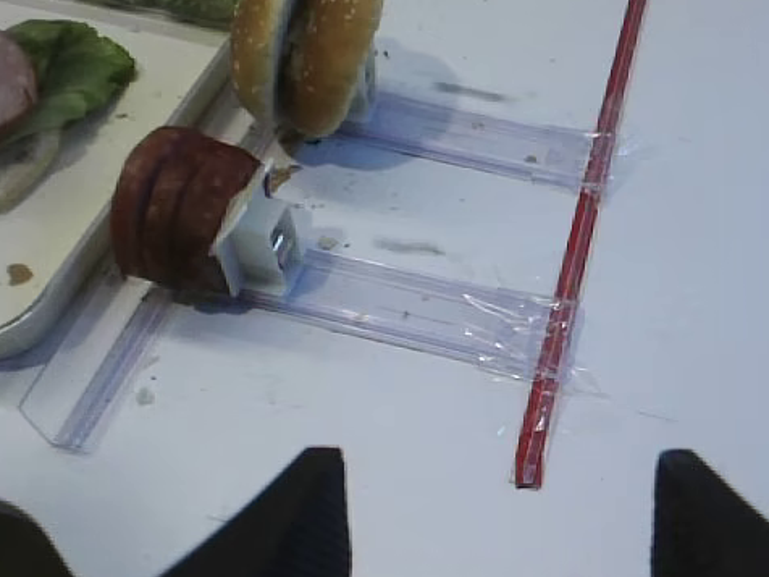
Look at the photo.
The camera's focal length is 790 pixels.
Operator: In the wrist cam, what up/down offset separates the end effector's pointing axis from the meat patty at (7, 71)? Roughly is fine.
Robot: up by 0.04 metres
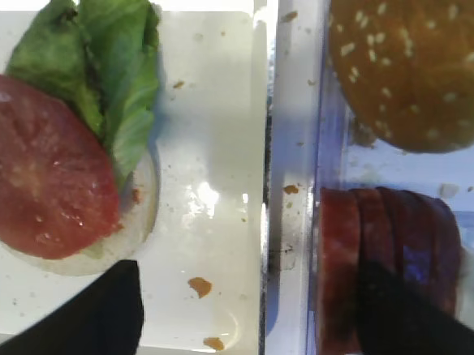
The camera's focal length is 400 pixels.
Operator: In the wrist cam, what up/down offset separates the end effector's pointing axis from the red tomato slice at (53, 196)? Roughly is fine.
Robot: up by 0.01 metres
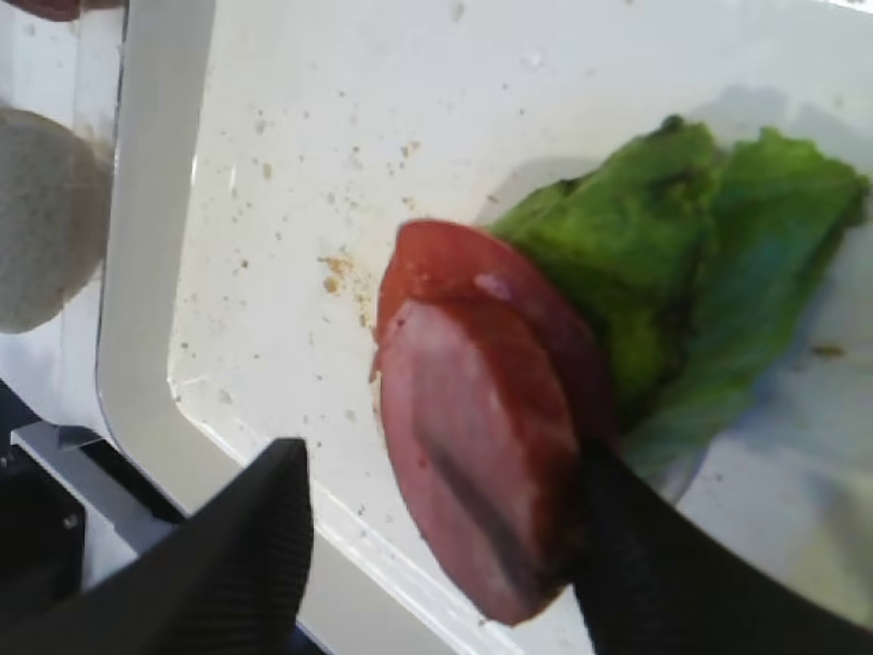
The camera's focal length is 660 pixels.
Operator: In the wrist cam, what up/down offset separates the end effector's pointing axis from the tomato slice at (444, 259)? Roughly is fine.
Robot: up by 0.03 metres
